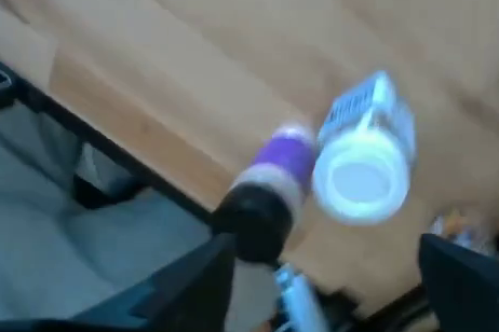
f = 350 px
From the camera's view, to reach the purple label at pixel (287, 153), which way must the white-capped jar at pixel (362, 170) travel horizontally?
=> left
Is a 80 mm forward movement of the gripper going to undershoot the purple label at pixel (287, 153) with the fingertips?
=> yep
